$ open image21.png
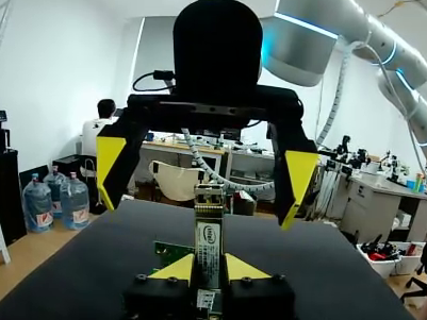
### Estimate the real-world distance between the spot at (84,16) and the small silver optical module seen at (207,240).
3.1 meters

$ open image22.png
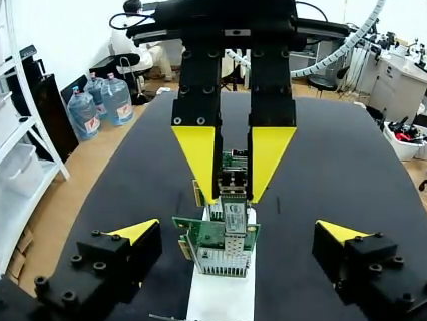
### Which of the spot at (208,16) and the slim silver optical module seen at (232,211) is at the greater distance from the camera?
the slim silver optical module seen at (232,211)

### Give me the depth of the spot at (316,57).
2.2 meters

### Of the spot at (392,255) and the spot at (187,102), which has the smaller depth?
the spot at (392,255)

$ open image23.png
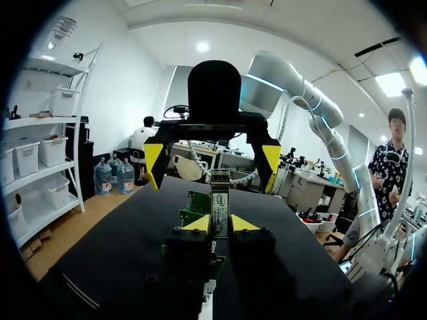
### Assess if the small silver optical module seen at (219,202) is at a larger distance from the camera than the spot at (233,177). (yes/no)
no

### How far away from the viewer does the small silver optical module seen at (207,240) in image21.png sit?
0.1 meters

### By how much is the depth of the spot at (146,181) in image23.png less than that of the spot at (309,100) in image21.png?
0.7 meters

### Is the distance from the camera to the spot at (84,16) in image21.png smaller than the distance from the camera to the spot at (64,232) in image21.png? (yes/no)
no

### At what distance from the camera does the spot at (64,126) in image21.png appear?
2.2 meters

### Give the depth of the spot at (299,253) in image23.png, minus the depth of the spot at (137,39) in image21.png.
-2.6 meters

